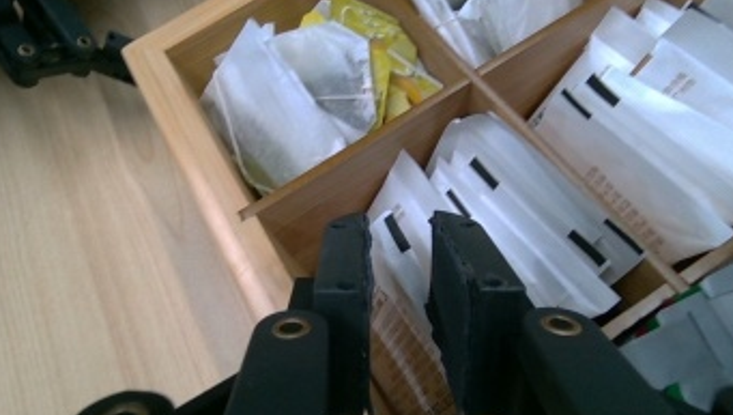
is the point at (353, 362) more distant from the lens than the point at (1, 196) No
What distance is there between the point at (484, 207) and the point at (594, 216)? 0.026 m
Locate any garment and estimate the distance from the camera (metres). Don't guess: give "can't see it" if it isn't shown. can't see it
